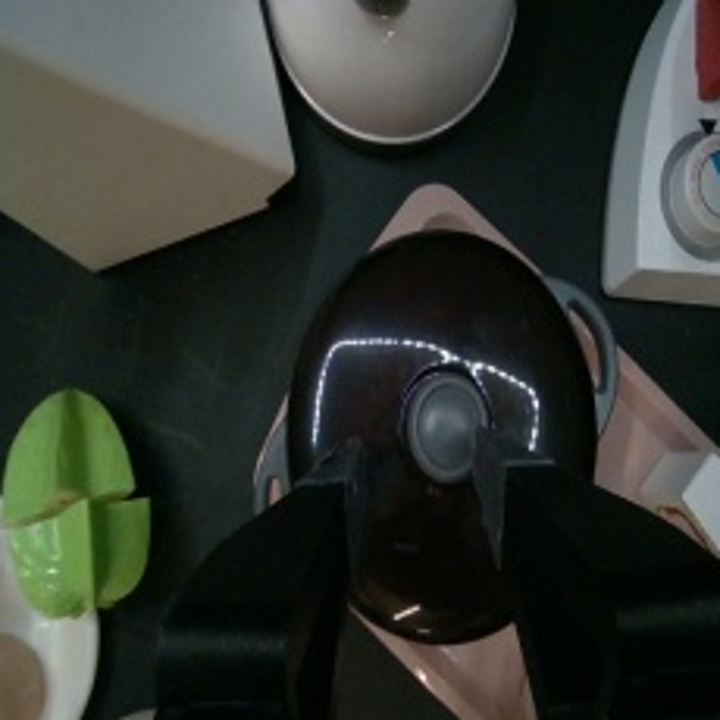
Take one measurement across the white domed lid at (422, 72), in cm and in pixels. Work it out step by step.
True size ≈ 10.4 cm
Edges: (286, 72), (499, 72)
Size in pixels = 499 − 286 = 213 px
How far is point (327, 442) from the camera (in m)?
0.172
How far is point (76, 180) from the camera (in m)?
0.178
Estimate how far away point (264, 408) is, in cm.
24.2
